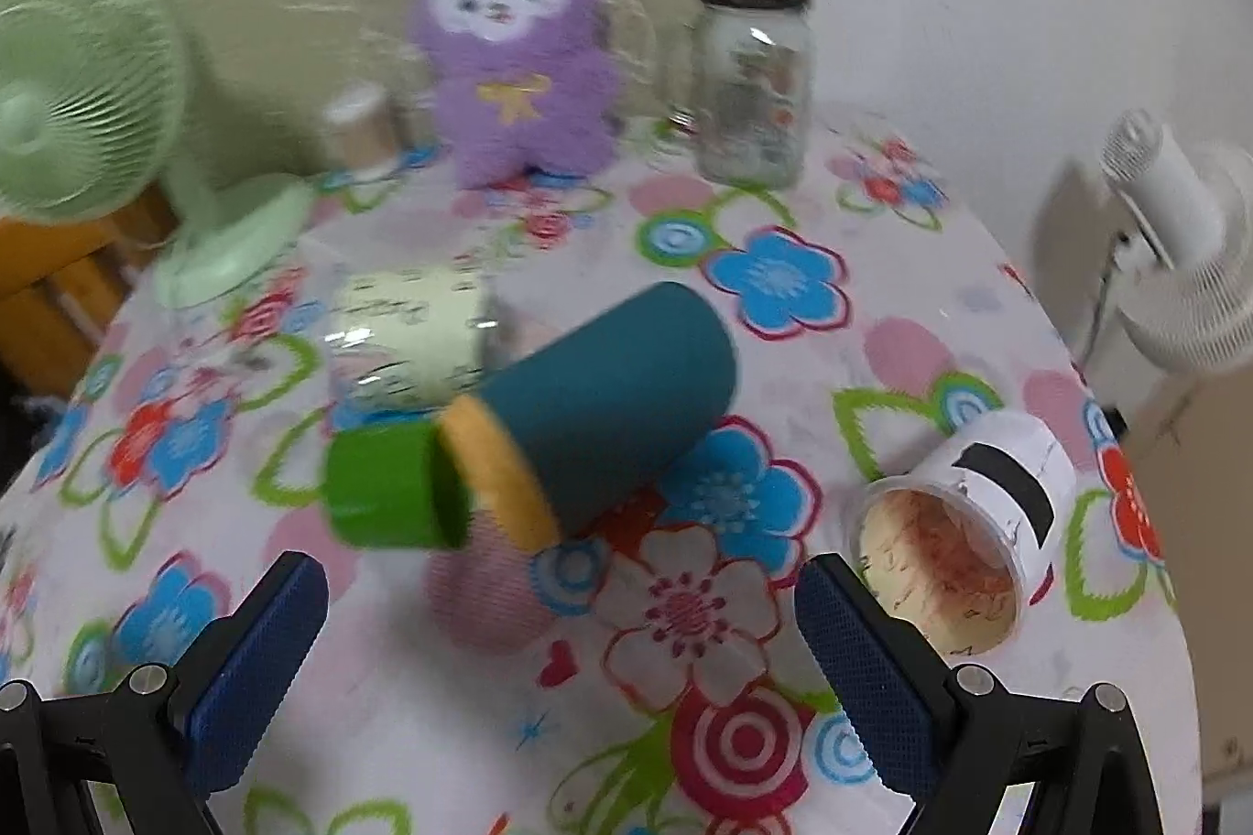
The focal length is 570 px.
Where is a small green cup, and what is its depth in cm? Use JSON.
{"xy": [391, 491], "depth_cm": 19.0}
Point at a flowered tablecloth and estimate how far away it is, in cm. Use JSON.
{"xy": [657, 779], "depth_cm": 15.6}
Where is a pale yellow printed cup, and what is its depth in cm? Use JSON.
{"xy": [409, 340], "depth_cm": 22.7}
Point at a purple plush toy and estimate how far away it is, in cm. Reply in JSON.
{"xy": [515, 37], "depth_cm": 31.4}
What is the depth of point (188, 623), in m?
0.212
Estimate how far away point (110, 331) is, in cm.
38.8
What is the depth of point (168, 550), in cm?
24.0
